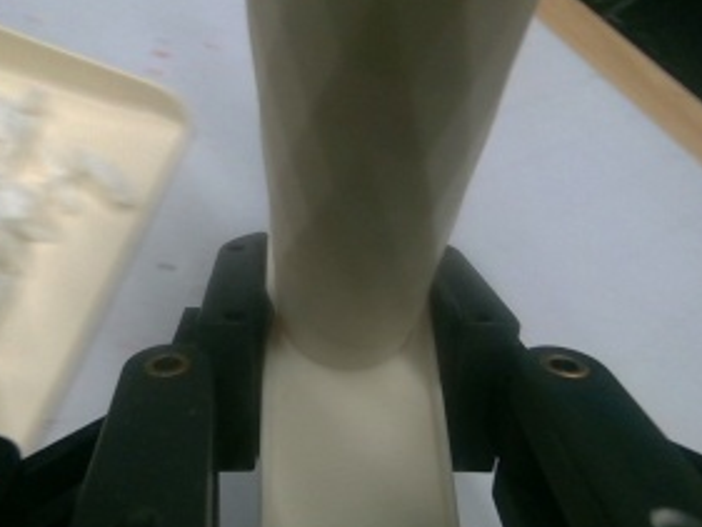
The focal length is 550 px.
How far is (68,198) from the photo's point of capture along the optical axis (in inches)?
6.79

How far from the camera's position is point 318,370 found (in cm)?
8.5

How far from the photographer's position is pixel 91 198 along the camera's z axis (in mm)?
175

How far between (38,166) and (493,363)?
0.165 metres

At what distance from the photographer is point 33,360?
14.2 cm

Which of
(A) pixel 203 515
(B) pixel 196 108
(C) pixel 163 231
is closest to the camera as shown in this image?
(A) pixel 203 515

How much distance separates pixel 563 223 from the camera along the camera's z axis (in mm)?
245

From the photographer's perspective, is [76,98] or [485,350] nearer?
[485,350]

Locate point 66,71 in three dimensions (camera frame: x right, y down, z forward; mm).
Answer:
(-109, -74, 197)

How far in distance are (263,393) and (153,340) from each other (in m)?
0.086

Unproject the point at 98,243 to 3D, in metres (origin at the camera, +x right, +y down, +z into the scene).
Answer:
(-0.082, -0.006, 0.167)

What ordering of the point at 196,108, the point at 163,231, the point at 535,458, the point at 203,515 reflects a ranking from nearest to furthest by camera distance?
the point at 203,515, the point at 535,458, the point at 163,231, the point at 196,108

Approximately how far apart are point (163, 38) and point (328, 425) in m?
0.208

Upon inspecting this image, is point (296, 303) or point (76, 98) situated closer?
point (296, 303)

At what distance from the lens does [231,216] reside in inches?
7.49

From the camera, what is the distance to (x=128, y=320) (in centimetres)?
15.7

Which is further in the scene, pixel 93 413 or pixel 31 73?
pixel 31 73

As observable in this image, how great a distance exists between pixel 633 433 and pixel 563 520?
1.2 centimetres

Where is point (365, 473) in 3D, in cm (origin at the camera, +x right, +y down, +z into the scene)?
(0.2, 2.9, 7.5)

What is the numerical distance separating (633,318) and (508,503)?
0.176 meters

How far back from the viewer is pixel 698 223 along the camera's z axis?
276 millimetres

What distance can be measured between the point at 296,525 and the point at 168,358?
0.028 m

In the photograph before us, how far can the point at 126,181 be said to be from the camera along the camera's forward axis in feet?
0.602
